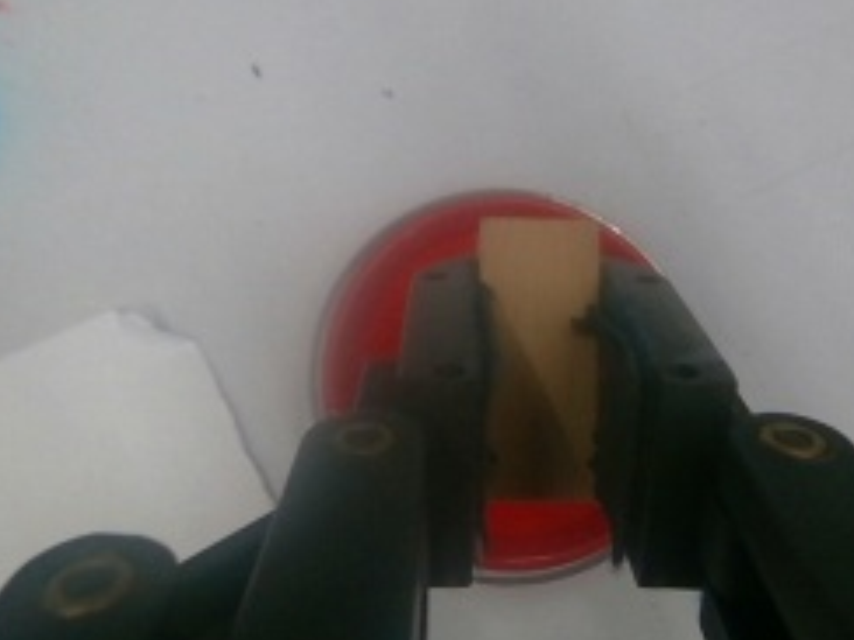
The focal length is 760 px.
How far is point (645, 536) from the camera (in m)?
0.079
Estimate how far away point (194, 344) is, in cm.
16.1
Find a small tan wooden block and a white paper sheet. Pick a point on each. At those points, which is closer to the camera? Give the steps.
Small tan wooden block: pixel (537, 253), depth ≈ 9.5 cm
White paper sheet: pixel (78, 442), depth ≈ 15.4 cm
Comparison: 9.5 < 15.4
Closer to the camera: small tan wooden block
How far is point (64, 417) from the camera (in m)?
0.155
